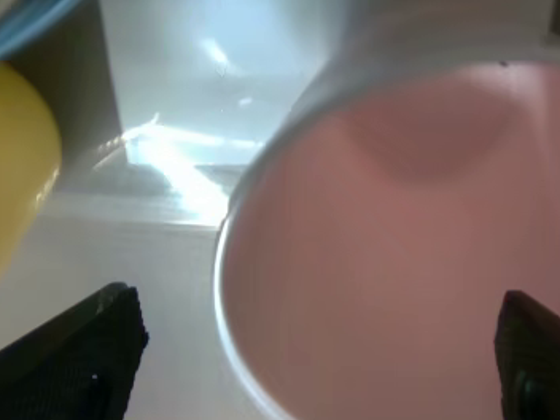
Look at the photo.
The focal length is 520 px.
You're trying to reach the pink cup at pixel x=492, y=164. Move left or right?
right

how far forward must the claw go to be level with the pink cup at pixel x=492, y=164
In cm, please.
6.4

